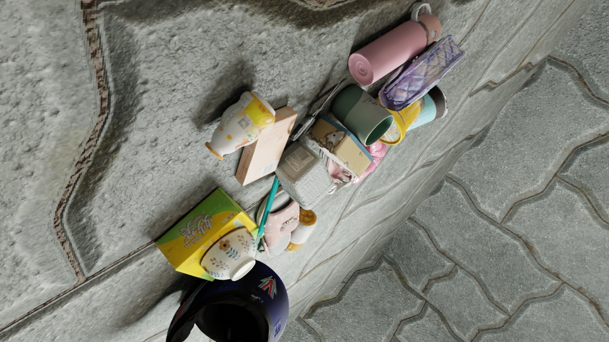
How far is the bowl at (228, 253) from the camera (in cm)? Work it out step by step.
Edge pixels: (209, 275), (254, 237)
Real size parallel to the image plane: about 11.2 cm
Apparent size = sqrt((254 - 209)^2 + (275 - 237)^2) = 59 px
Focal length: about 440 px
Distance = focal length * real size / apparent size = 440 * 11.2 / 59 = 83.5 cm
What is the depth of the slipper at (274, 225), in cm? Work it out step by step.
Edge pixels: (288, 194), (260, 249)
Real size parallel to the image plane: about 15.7 cm
Apparent size = sqrt((288 - 260)^2 + (249 - 194)^2) = 62 px
Distance = focal length * real size / apparent size = 440 * 15.7 / 62 = 111.4 cm
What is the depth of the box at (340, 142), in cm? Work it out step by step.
Edge pixels: (314, 123), (367, 167)
Real size parallel to the image plane: about 14.6 cm
Apparent size = sqrt((367 - 314)^2 + (167 - 123)^2) = 69 px
Distance = focal length * real size / apparent size = 440 * 14.6 / 69 = 93.1 cm
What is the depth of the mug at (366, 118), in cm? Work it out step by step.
Edge pixels: (338, 93), (382, 135)
Real size parallel to the image plane: about 12.5 cm
Apparent size = sqrt((382 - 338)^2 + (135 - 93)^2) = 61 px
Distance = focal length * real size / apparent size = 440 * 12.5 / 61 = 90.2 cm
